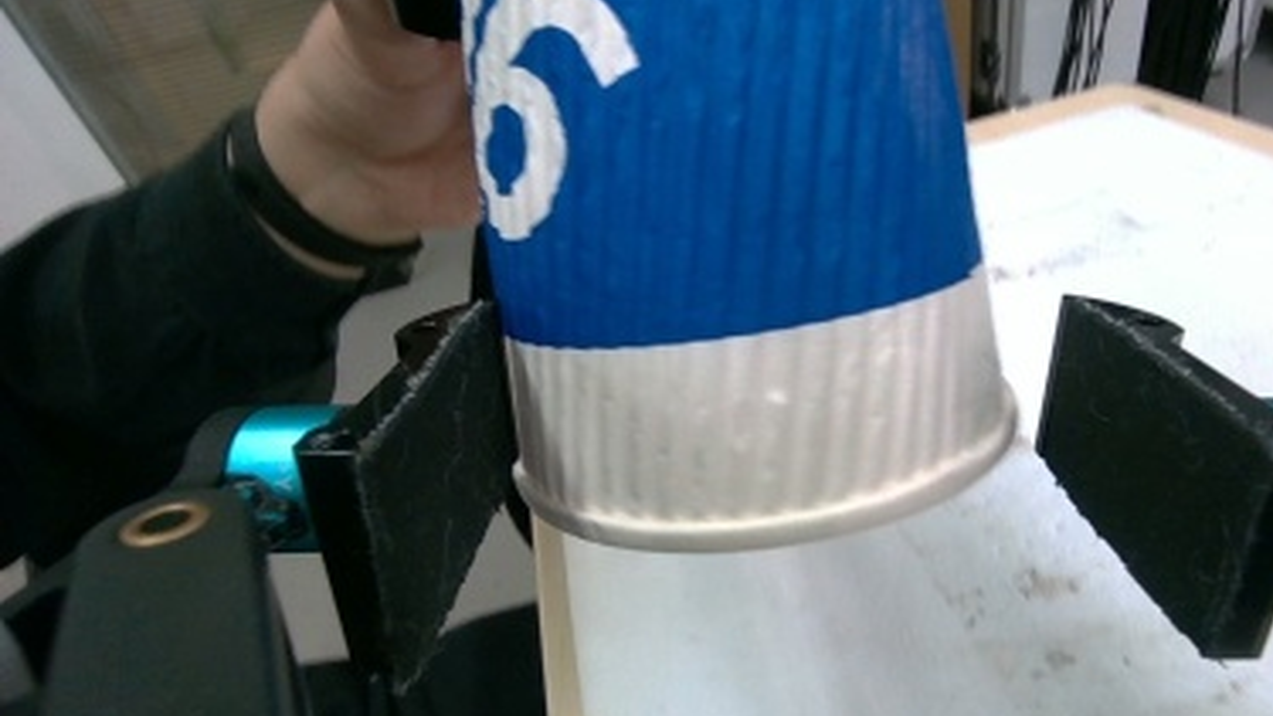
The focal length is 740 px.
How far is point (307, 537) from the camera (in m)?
0.078
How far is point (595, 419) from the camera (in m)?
0.102
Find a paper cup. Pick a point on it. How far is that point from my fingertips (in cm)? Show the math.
Where the fingertips would meet: pixel (777, 425), depth ~ 11.2 cm
Paper cup: pixel (762, 391), depth ~ 9.6 cm
Ahead = object depth - fingertip depth = 9.6 - 11.2 = -1.6 cm
Right of the fingertips ~ -0.3 cm
Down from the fingertips ~ -0.5 cm
Total distance = sqrt(ahead**2 + right**2 + down**2) = sqrt((-1.6)**2 + (-0.3)**2 + (-0.5)**2) = 1.7 cm
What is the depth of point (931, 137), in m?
0.096
